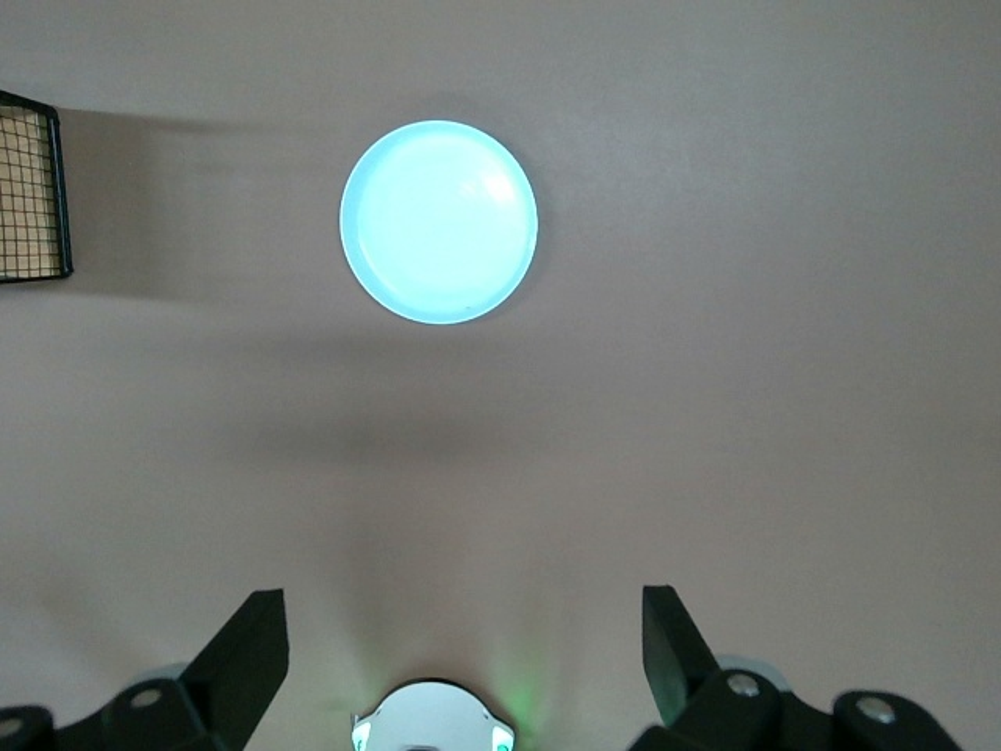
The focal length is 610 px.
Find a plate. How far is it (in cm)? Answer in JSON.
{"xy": [440, 218], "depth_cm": 57.1}
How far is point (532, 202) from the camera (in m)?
0.558
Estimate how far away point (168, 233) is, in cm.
58.4
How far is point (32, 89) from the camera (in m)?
0.554
